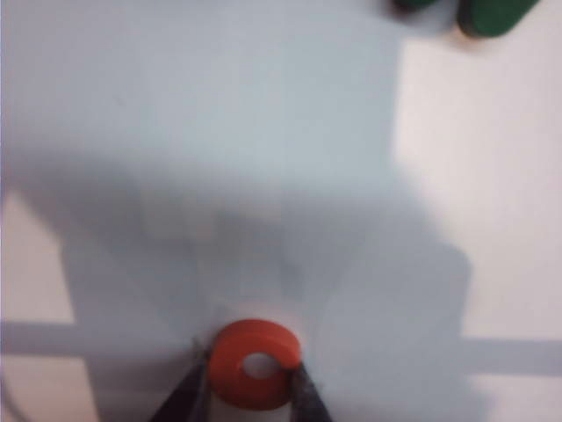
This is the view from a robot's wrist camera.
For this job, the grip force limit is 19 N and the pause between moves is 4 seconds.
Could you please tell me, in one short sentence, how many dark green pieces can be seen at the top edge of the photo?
There are two dark green pieces at the top edge.
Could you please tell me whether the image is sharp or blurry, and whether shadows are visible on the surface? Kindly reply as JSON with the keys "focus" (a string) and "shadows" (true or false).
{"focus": "blurry", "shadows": true}
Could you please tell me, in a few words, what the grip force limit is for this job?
19 N
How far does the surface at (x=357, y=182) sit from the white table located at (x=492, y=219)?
2.9cm.
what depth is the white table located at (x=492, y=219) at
8.2cm.
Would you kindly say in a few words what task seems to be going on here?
Handling a small red, ring-shaped object
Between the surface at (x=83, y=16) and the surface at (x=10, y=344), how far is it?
8.1cm.
